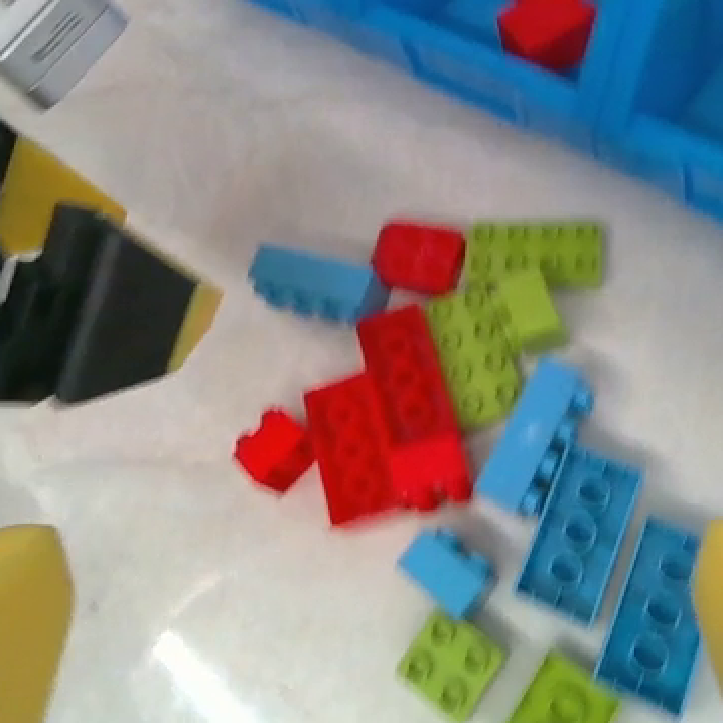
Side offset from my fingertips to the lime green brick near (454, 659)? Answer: The off-center distance of the lime green brick near (454, 659) from the gripper centerline is 3.1 cm right.
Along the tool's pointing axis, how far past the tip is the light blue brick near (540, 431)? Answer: The axial distance from the jaws to the light blue brick near (540, 431) is 18.9 cm.
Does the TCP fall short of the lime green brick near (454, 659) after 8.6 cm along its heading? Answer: yes
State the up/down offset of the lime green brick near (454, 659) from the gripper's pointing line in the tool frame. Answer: In the end effector frame, the vertical misalignment between the approach axis and the lime green brick near (454, 659) is 19.9 cm down.
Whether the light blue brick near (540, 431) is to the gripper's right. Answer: yes
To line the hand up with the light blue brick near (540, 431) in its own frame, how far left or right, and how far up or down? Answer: The alignment correction needed for the light blue brick near (540, 431) in the tool frame is 6.8 cm right and 12.9 cm down.
